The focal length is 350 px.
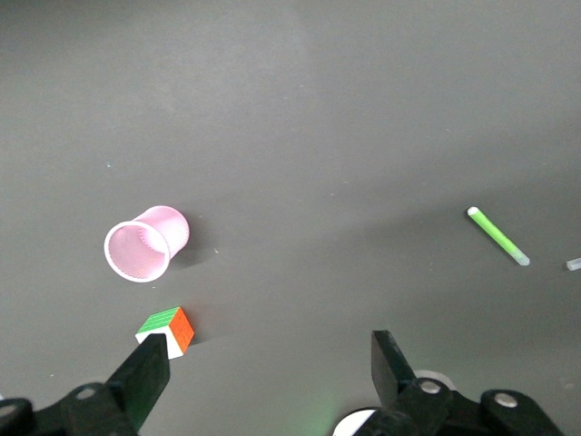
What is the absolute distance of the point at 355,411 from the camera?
657 mm

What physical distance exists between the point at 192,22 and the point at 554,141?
0.530m

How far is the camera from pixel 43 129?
20.65 inches

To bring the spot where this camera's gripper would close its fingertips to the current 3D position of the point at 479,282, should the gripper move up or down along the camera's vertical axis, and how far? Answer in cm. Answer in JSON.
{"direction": "down", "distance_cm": 3.5}

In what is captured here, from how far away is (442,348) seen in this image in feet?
1.993

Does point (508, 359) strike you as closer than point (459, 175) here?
No

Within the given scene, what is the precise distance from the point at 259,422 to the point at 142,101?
0.608 metres

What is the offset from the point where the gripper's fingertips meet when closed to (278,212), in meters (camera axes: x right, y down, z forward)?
(-0.013, -0.077, 0.383)

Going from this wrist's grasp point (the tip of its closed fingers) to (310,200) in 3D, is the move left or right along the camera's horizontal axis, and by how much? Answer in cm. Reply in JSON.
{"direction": "right", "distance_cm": 3.6}

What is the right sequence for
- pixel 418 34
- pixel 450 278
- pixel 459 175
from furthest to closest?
pixel 450 278 → pixel 459 175 → pixel 418 34

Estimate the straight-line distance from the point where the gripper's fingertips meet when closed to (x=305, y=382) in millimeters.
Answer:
534

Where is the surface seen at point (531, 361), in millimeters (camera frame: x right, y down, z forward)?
(414, 242, 606)

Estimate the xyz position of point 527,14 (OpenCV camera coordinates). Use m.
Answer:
(0.303, -0.267, 0.451)

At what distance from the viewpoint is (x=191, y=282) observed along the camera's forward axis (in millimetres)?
591

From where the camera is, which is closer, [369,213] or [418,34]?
[418,34]

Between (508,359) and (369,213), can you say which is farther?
(508,359)

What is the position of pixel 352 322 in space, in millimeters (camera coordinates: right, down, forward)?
(101, 171, 600)

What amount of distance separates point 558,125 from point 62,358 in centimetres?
90.8

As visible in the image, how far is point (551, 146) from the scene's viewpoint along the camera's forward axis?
49.8 cm

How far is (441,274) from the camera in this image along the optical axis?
56.6cm

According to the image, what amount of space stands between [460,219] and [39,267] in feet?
2.287

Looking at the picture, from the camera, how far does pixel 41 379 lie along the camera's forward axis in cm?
66.8

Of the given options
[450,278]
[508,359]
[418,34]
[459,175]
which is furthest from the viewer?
[508,359]

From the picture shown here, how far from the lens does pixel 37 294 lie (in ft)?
2.007

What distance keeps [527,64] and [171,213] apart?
21.56 inches

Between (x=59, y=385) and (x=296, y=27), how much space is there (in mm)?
760

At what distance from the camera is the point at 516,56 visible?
0.466m
